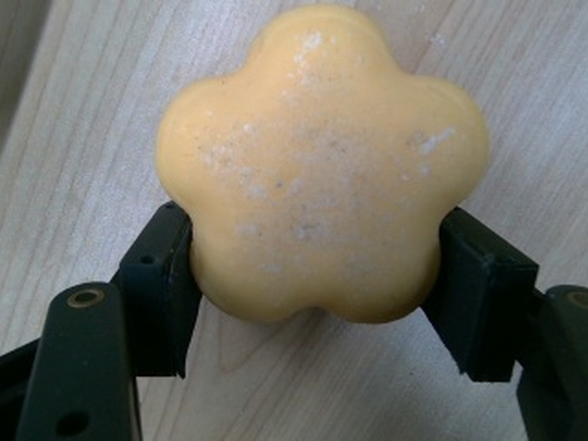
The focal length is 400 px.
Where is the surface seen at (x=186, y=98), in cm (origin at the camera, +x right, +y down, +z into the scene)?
(-1.8, -2.0, 6.5)

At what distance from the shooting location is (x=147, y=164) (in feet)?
0.338

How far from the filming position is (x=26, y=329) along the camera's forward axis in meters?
0.110

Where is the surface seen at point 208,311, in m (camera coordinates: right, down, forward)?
(-0.024, 0.025, 0.110)

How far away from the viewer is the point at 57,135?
0.101 meters

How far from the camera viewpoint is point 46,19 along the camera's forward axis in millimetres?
96

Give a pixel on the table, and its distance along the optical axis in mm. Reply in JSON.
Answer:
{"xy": [15, 248], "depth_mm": 106}

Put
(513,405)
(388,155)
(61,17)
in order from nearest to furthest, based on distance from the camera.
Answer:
1. (388,155)
2. (61,17)
3. (513,405)

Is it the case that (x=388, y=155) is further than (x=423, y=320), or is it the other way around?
(x=423, y=320)

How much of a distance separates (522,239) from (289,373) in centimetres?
7.3

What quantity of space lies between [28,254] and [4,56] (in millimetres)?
53

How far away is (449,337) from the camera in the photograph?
76mm

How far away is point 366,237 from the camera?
2.54 inches

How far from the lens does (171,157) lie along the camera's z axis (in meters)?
0.065

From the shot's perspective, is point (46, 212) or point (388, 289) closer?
point (388, 289)

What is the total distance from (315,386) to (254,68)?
3.52 inches

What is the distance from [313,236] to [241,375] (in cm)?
6.8

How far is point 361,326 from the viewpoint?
0.112 m
